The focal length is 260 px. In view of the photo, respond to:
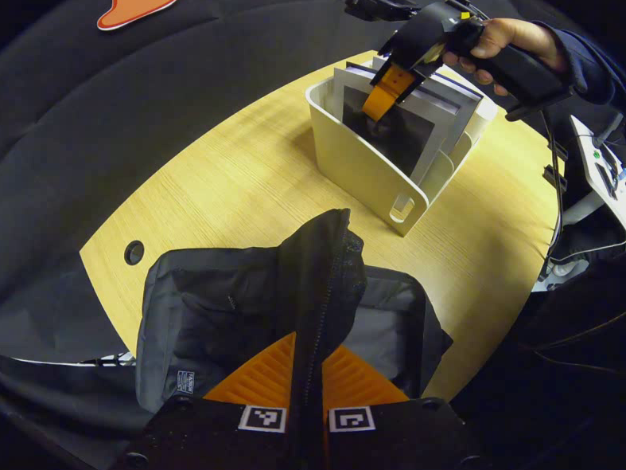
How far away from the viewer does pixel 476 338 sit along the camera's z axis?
0.351 metres

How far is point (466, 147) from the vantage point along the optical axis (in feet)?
1.153

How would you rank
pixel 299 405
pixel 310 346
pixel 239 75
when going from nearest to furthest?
1. pixel 299 405
2. pixel 310 346
3. pixel 239 75

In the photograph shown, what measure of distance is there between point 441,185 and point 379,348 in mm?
295

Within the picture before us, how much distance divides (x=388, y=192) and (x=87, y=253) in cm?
69.9

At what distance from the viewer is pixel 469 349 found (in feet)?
1.135

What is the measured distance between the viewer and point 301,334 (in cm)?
12.1

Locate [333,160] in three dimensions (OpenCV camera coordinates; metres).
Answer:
(0.036, -0.142, 0.411)

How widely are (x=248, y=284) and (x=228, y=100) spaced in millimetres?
480

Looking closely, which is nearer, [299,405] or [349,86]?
[299,405]

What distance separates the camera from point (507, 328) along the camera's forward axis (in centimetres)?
35.0

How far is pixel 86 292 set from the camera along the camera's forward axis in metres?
0.491

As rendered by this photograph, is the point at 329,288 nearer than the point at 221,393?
No

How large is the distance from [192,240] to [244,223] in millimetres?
109

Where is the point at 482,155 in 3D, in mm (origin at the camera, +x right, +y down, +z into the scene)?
(409, -215, 486)

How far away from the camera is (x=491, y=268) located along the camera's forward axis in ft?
1.291

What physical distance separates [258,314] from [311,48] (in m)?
0.707

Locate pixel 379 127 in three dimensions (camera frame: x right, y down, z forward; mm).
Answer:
(94, -168, 314)

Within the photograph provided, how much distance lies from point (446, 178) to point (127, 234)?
63.7cm

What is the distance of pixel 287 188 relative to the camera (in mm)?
475

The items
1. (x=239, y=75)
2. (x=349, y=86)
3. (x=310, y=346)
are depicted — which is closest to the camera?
(x=310, y=346)

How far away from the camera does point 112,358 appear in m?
0.520

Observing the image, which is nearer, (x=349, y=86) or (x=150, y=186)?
(x=349, y=86)
